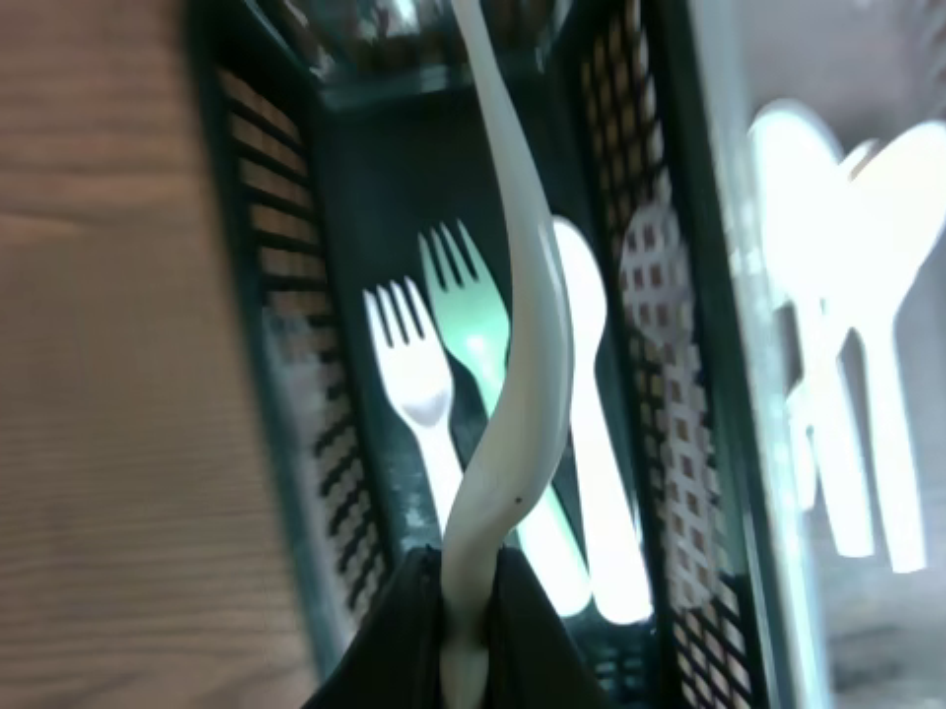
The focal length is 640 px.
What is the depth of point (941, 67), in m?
0.225
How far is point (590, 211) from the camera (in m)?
0.235
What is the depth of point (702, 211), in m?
0.164
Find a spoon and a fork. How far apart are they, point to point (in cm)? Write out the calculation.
Spoon: pixel (615, 560), depth ≈ 24.9 cm
Fork: pixel (408, 355), depth ≈ 24.2 cm
Offset in the image plane ≈ 11.3 cm
Depth offset = 24.9 − 24.2 = 0.7 cm
Straight-line distance = √(offset in the image plane² + depth offset²) = √(11.3² + 0.7²) = 11.3 cm
